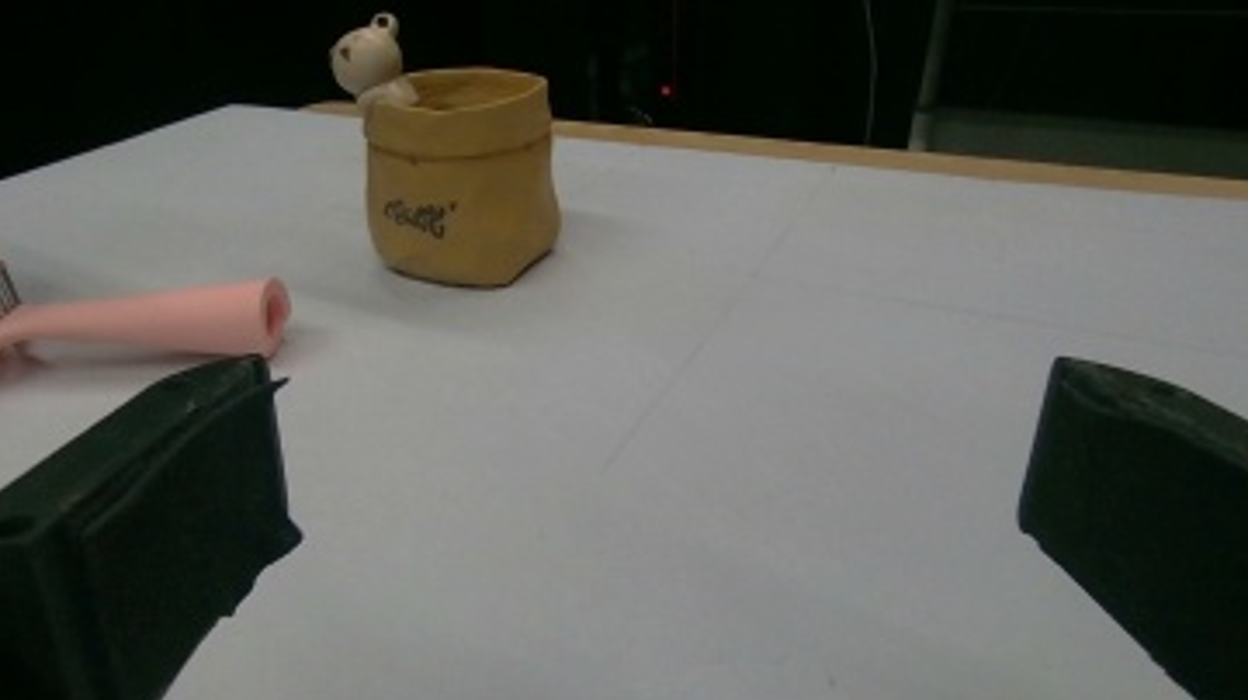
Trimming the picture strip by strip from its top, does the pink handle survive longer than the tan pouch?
Yes

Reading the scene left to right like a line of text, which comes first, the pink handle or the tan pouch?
The pink handle

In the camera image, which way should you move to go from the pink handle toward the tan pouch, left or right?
Right

